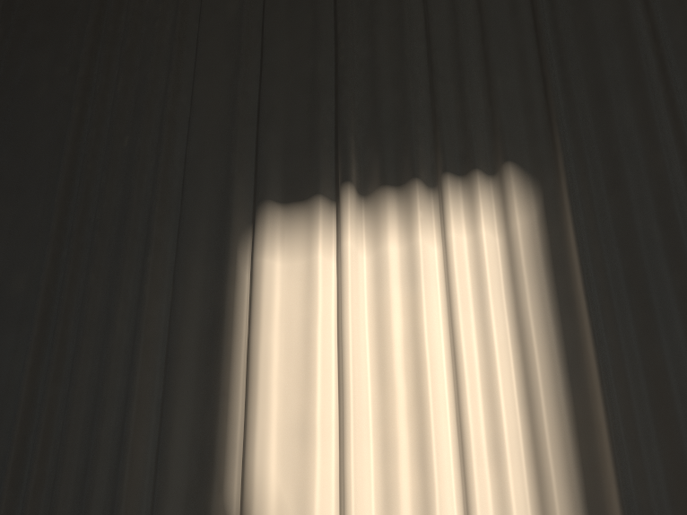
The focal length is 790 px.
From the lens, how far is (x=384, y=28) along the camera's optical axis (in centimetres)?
582

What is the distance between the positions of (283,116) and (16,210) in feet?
6.88

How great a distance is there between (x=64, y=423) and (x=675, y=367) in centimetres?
357

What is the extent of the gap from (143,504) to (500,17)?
3.96 meters

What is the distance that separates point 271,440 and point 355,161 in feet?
6.34

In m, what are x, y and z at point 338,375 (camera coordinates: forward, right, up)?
(4.58, -0.03, -0.69)

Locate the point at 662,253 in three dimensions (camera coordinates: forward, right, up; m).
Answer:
(4.40, 1.78, 0.02)

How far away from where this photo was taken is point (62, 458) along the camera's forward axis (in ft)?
15.4

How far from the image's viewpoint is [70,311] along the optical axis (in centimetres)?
530

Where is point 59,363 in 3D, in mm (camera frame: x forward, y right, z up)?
(5085, -1834, -688)

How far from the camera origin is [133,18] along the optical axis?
6601 millimetres

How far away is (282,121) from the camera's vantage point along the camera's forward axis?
563 cm

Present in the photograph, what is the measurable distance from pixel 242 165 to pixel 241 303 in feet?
3.48

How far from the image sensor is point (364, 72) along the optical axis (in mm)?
5713

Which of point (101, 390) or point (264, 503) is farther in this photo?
point (101, 390)

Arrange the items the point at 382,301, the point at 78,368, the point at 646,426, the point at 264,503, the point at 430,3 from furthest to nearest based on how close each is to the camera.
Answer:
1. the point at 430,3
2. the point at 78,368
3. the point at 382,301
4. the point at 264,503
5. the point at 646,426

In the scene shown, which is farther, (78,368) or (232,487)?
(78,368)

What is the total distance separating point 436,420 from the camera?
422 cm

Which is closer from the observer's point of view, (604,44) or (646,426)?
(646,426)

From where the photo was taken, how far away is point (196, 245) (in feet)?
17.3

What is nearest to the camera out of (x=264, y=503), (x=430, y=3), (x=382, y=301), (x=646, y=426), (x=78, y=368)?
(x=646, y=426)

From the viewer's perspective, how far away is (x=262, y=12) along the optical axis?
6.33m

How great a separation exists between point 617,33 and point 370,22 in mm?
1720
